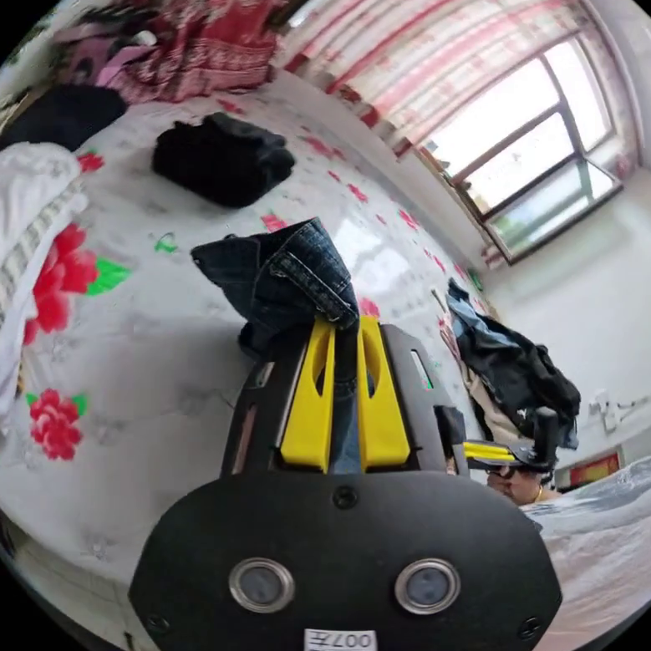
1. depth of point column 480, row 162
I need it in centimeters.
164.1 cm.
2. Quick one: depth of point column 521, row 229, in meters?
1.925 m.
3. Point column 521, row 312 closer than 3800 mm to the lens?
Yes.
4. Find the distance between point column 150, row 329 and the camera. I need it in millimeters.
303 mm.
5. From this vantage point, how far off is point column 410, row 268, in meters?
1.117 m.
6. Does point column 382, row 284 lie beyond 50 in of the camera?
No.
